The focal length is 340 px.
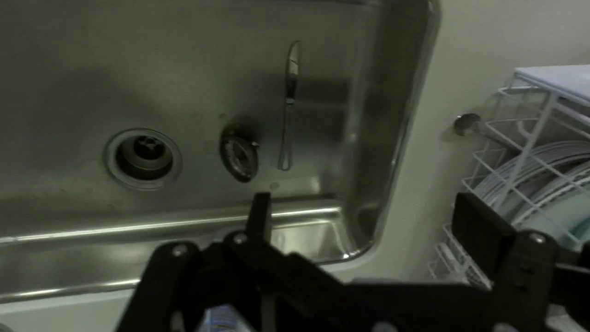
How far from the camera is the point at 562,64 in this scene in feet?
1.37

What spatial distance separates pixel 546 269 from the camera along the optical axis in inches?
3.60

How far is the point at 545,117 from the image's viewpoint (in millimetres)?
362

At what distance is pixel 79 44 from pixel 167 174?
228 millimetres

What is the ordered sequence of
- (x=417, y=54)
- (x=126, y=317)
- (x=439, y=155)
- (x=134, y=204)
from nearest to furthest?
(x=126, y=317) → (x=417, y=54) → (x=439, y=155) → (x=134, y=204)

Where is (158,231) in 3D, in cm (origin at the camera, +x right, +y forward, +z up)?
(-24.3, 59.4, -11.2)

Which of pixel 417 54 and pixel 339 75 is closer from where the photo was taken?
pixel 417 54

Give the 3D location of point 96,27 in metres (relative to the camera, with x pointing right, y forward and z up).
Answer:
(-0.256, 0.431, 0.178)

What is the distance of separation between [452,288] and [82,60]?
1.690 ft

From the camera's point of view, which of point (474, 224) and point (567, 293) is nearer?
point (567, 293)

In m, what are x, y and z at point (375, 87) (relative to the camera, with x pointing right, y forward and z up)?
(0.115, 0.497, 0.117)

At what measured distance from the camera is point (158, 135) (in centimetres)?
53.3

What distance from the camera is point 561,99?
0.33 m

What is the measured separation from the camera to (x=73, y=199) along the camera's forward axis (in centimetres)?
56.9

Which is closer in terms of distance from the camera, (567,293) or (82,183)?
(567,293)

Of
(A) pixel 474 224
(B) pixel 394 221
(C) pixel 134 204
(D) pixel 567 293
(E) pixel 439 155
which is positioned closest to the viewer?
(D) pixel 567 293

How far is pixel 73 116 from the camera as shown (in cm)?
49.2

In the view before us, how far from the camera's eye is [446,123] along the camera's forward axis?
1.426 feet

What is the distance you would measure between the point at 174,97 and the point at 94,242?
293 mm

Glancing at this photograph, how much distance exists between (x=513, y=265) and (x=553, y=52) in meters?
0.43

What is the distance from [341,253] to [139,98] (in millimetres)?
405

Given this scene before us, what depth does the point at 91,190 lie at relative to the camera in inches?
22.30

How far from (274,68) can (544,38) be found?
1.112ft
